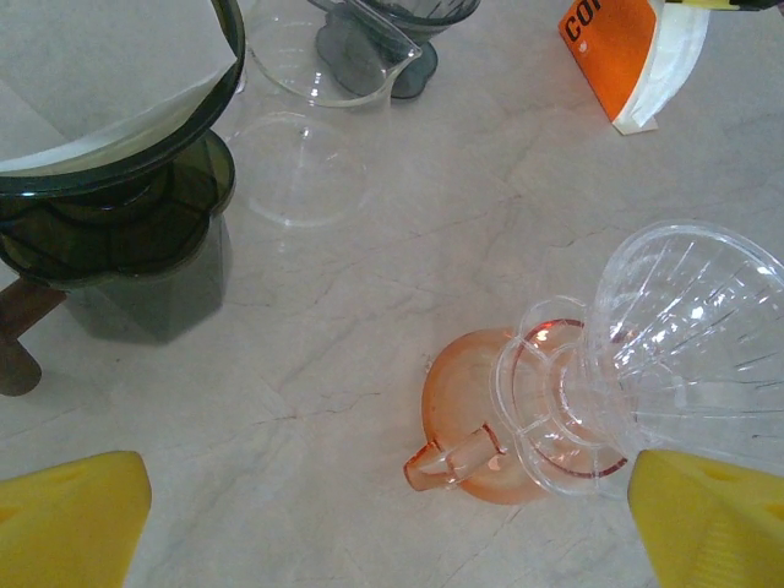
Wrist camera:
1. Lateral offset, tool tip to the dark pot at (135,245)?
9.5 cm to the left.
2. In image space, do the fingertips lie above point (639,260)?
No.
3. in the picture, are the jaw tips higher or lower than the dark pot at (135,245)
The jaw tips are lower in the picture.
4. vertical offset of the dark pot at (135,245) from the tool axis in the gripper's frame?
Go 1.0 cm up.
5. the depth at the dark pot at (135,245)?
18.1 cm.
